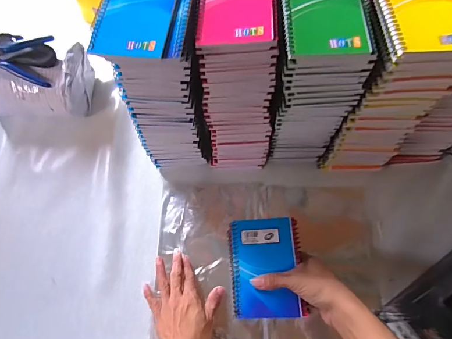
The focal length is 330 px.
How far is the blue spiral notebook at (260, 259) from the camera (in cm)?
44.8
